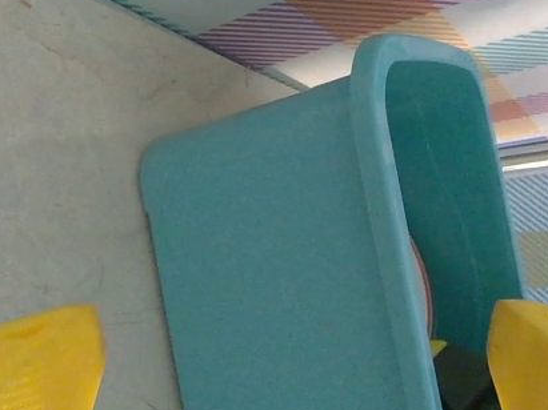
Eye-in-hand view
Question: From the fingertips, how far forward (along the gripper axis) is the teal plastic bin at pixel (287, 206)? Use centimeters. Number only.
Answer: 15.4

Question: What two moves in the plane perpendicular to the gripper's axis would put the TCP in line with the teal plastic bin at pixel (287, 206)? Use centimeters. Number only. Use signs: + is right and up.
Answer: -0.2, -7.8

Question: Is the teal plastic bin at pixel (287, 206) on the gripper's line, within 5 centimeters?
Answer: nope

